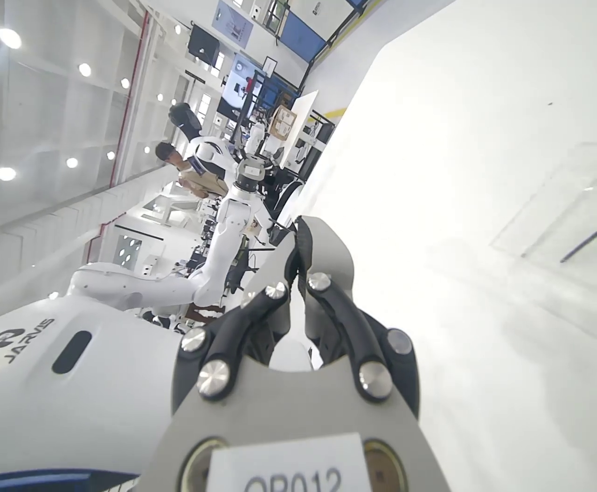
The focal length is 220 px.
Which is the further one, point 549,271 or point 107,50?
point 107,50

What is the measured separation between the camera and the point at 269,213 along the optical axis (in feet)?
7.31

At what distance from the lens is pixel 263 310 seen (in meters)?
0.08

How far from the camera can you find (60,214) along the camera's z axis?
3765mm

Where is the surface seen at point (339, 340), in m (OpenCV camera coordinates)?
(0.013, 0.037, 0.074)

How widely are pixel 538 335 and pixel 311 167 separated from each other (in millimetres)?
2740

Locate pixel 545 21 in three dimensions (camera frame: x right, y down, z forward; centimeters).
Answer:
(27.9, -24.8, 23.7)

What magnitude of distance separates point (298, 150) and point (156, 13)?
185.51 inches

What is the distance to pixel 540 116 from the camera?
213mm

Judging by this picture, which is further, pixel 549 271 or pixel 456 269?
pixel 456 269

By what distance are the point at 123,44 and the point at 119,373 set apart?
6.45 metres

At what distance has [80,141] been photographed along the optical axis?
3956 mm

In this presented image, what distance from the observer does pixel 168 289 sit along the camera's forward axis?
24.29 inches

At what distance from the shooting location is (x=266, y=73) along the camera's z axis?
4.47m

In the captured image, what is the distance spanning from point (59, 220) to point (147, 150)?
2666 mm

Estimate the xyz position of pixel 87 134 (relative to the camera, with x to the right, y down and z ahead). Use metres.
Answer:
(-4.243, -1.988, 4.041)

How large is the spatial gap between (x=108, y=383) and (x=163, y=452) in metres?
0.42

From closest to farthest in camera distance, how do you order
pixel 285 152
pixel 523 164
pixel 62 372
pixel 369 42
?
pixel 523 164
pixel 62 372
pixel 285 152
pixel 369 42

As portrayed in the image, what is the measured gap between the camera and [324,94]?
10.922 feet

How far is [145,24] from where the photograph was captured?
14.067 feet

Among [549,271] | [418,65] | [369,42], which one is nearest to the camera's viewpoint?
[549,271]

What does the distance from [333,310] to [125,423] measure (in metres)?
0.43

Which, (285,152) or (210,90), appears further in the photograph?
(210,90)
